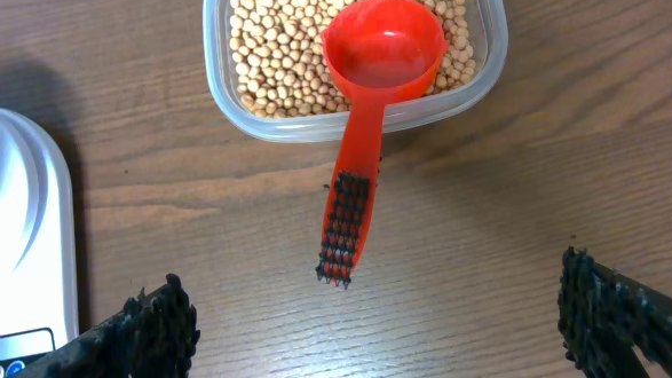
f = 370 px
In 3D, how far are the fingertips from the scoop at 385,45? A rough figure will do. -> About 163 mm
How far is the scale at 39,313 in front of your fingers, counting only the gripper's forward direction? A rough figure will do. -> About 102 mm
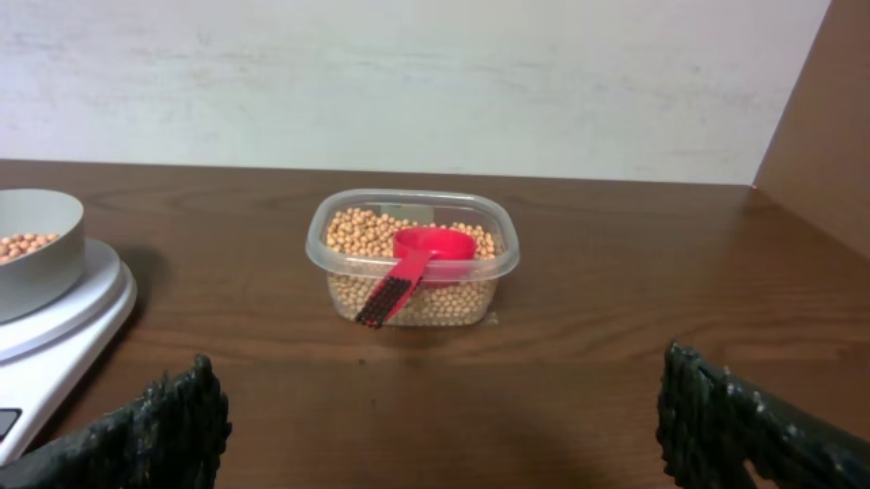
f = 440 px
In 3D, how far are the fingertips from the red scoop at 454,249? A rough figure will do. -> About 263 mm
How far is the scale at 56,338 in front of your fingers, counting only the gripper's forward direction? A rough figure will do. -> About 160 mm
